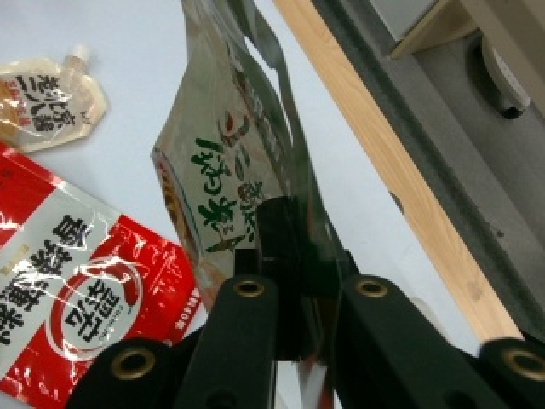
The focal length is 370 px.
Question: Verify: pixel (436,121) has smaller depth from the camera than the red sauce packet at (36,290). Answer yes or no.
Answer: No

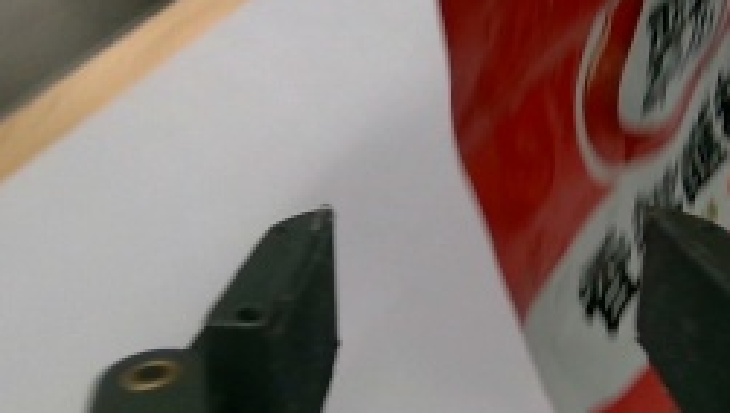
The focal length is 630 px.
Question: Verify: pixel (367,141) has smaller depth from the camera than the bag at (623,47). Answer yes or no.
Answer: No

